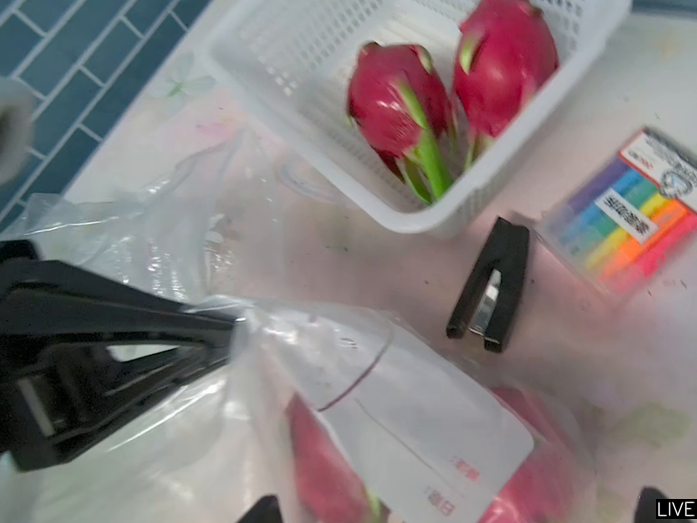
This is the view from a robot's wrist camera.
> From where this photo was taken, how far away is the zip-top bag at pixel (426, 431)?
0.186 m
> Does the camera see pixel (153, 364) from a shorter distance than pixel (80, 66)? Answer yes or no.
yes
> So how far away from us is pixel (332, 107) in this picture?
0.528 m
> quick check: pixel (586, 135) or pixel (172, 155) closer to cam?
pixel (586, 135)
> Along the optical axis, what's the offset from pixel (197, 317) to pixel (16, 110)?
-0.039 m
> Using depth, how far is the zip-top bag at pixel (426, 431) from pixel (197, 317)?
0.108 m
